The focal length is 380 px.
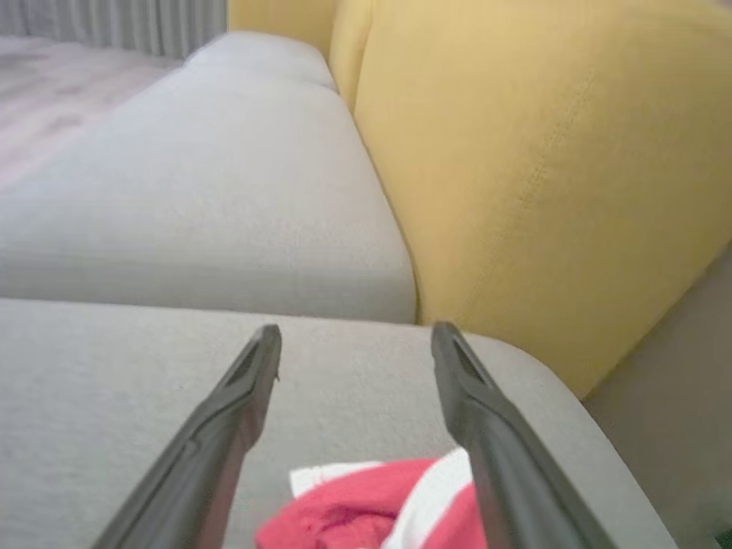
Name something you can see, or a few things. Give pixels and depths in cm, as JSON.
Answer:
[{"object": "garment", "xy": [350, 510], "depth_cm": 16.8}]

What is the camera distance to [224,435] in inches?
2.74

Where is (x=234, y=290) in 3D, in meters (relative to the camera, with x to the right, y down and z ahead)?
(-0.154, 0.019, 0.431)

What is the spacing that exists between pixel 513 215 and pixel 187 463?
15.75 inches

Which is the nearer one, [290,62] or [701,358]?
[701,358]

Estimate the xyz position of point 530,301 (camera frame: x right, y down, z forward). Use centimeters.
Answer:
(19.1, 3.2, 44.3)

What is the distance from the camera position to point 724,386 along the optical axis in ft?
1.389

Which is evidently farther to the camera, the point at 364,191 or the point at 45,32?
the point at 45,32

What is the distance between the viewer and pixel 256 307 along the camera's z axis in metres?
0.440

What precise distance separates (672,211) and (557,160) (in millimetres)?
142

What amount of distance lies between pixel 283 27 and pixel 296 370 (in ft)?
8.332

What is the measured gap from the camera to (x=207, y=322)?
315 millimetres

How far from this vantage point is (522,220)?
0.400m

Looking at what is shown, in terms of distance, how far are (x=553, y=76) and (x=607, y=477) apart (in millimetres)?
350

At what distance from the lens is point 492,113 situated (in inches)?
17.03

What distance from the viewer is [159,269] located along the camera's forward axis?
16.12 inches

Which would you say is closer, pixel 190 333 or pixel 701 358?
pixel 190 333

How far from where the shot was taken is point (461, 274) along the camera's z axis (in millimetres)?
471
